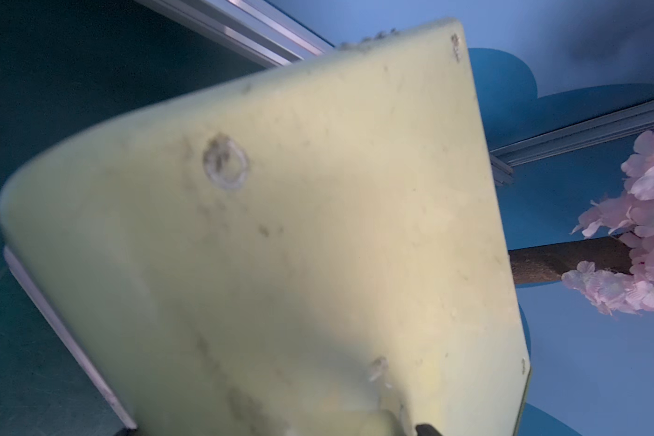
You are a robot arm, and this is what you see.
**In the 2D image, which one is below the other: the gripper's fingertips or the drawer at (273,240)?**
the gripper's fingertips

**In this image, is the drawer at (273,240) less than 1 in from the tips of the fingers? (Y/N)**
N

